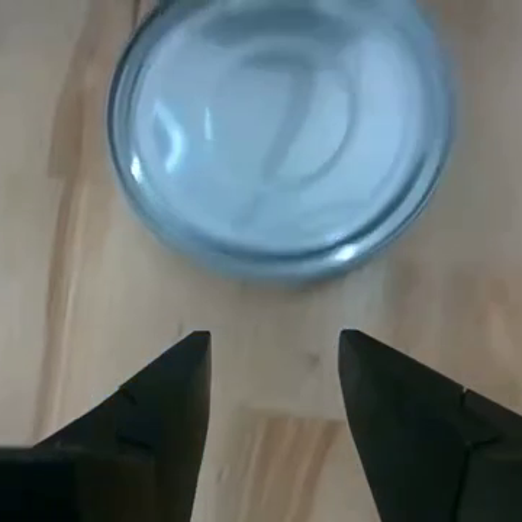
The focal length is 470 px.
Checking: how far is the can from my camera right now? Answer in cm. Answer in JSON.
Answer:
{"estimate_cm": 11.9}
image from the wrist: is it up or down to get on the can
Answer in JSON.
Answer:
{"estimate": "up"}
